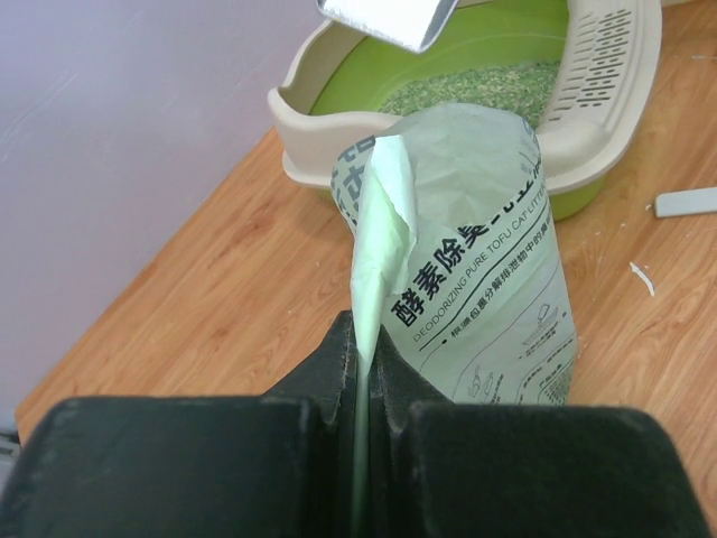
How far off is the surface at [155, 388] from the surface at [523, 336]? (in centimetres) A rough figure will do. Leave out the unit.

48

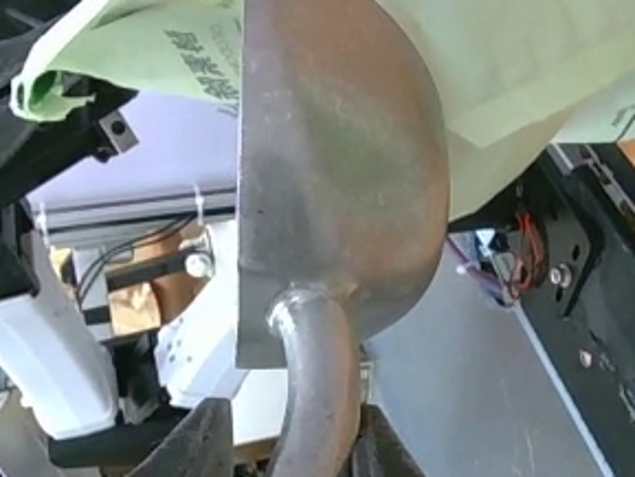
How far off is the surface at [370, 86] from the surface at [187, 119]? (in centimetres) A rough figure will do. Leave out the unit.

71

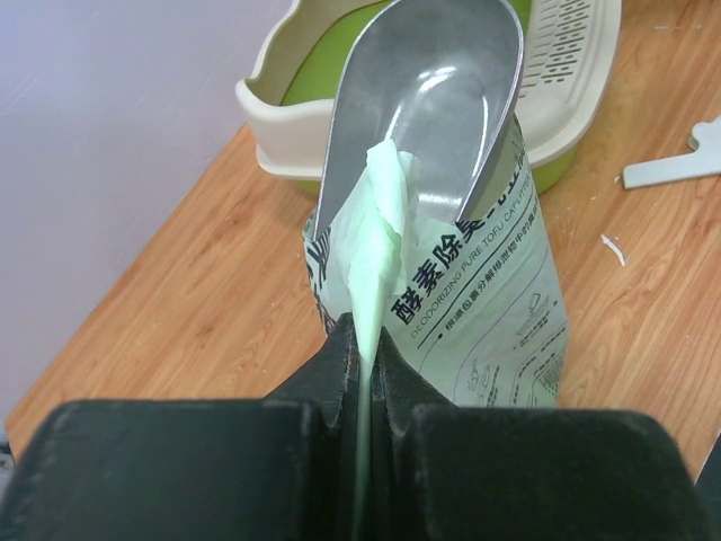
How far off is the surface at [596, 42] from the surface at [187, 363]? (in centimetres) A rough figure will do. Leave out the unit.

52

